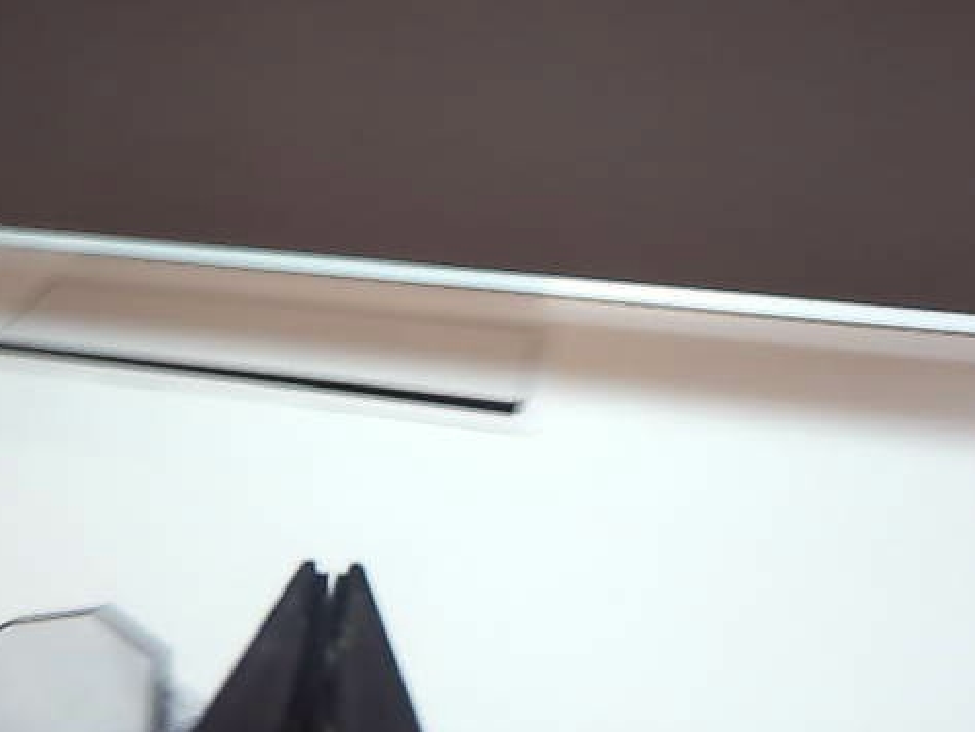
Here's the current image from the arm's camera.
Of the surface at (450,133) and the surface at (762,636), the surface at (450,133) is higher.
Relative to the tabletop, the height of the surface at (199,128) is 12.3 cm.
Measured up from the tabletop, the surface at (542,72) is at 17.5 cm.
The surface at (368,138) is 12.3 cm above the tabletop.
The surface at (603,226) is 6.8 cm above the tabletop.
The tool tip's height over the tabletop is 27.5 cm.
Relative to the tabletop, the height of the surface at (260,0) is 21.6 cm.
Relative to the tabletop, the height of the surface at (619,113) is 15.0 cm.
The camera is 35.2 cm above the tabletop.
